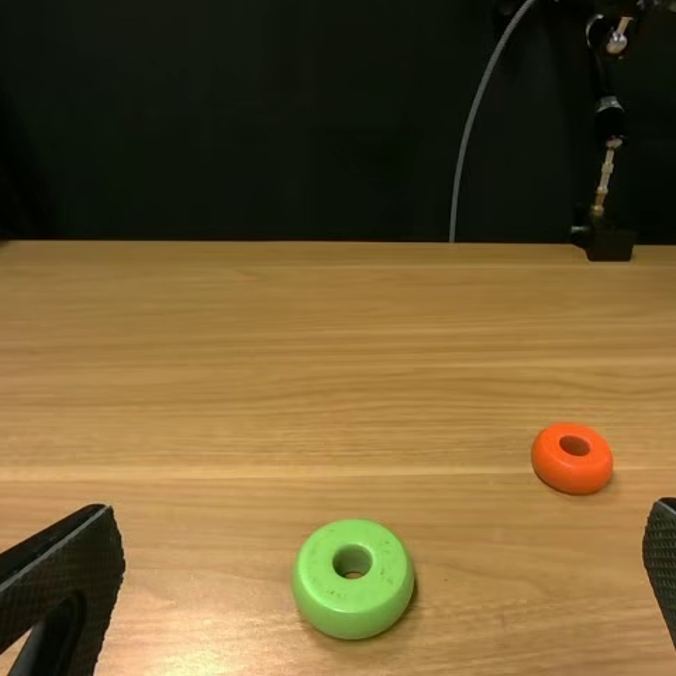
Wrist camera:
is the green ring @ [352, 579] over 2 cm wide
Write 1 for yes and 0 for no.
1
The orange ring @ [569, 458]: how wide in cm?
Maybe 4 cm.
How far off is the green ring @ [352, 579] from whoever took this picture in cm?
Around 23 cm.
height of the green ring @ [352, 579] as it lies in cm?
I'd say 2 cm.
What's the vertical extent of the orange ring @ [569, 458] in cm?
It's 2 cm tall.
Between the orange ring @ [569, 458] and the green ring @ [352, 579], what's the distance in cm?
Looks like 14 cm.
